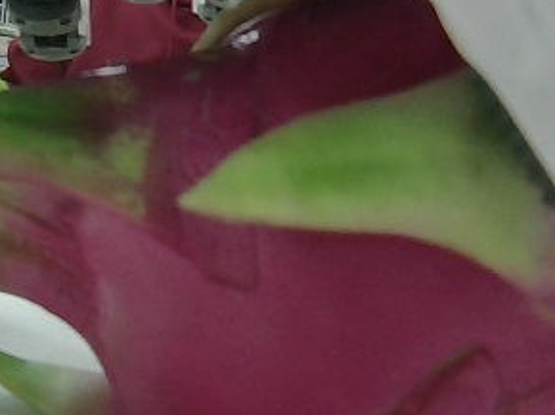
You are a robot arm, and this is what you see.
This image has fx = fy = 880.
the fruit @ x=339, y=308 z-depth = 12cm.
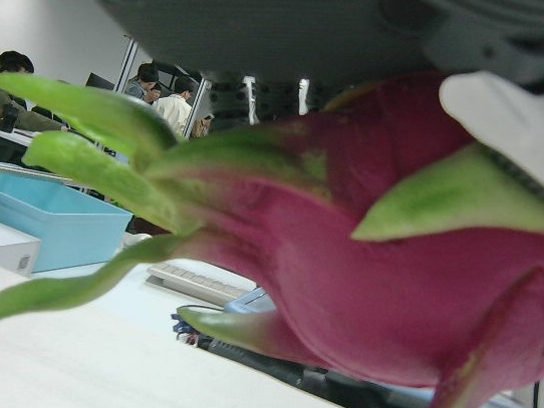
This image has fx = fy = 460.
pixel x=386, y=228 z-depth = 9cm.
